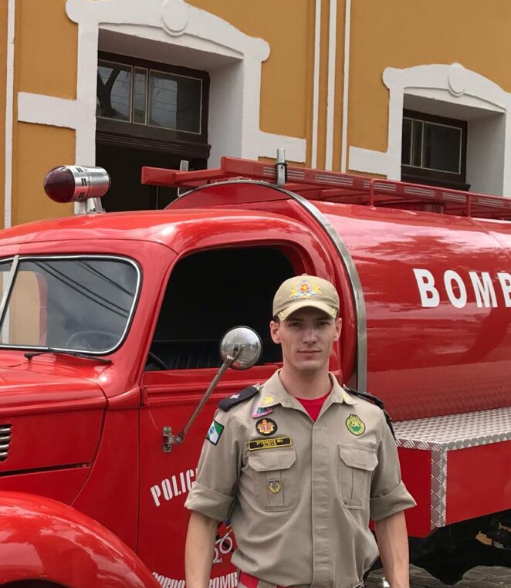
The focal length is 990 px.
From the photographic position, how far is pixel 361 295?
422 centimetres

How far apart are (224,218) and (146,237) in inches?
13.8

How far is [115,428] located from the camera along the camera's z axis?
3.34m

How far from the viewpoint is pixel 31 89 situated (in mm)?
7477

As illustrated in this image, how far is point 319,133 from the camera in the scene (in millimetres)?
9002

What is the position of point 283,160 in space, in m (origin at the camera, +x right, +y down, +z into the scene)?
(0.13, -0.61, 4.52)

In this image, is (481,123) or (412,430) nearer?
(412,430)

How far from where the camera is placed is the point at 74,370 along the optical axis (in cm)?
345

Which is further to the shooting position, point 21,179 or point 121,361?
point 21,179

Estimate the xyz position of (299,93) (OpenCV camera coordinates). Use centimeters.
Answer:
(39, -180, 894)

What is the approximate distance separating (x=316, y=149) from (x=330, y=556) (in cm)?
676

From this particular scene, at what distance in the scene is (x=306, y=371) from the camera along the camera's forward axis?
2594mm

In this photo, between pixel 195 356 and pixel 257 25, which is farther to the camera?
pixel 257 25

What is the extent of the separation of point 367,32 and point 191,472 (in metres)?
6.69

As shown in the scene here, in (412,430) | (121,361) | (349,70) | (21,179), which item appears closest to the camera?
(121,361)

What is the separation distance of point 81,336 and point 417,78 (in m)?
6.90

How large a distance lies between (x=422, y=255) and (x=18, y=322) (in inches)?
76.4

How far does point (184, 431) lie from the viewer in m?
3.46

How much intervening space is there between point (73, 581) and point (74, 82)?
5470 mm

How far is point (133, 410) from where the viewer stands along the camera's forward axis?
11.1 ft

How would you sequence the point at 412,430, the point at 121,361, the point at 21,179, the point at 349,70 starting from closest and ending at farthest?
the point at 121,361 < the point at 412,430 < the point at 21,179 < the point at 349,70

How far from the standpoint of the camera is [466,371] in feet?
15.8

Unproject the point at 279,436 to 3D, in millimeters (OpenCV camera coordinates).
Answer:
(62, 374, 2592)
